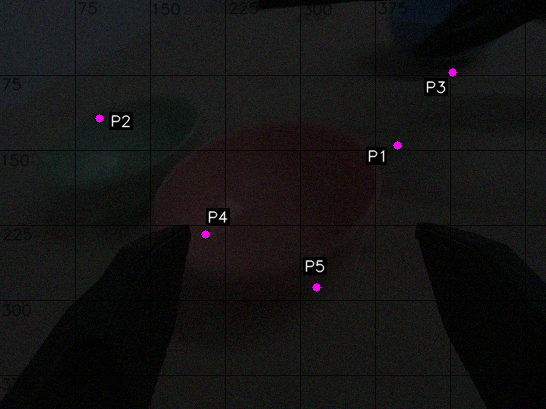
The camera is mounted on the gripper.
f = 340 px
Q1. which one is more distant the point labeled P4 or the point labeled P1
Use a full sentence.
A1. When the point labeled P4 and the point labeled P1 are compared by camera distance, the farther is the point labeled P1.

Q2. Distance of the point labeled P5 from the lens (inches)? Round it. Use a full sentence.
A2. The range from the camera to the point labeled P5 is 8 inches.

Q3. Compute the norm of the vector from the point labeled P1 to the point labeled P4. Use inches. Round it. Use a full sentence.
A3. distance from the point labeled P1 to the point labeled P4 is roughly 7 inches

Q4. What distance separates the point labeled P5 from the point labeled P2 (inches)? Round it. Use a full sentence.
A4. From the point labeled P5 to the point labeled P2 it is 11 inches.

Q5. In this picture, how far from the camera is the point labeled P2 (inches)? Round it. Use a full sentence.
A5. Along the camera's viewing axis, the point labeled P2 is 14 inches out.

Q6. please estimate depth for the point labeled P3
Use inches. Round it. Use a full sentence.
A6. From the viewpoint of this photo, the point labeled P3 is 15 inches away.

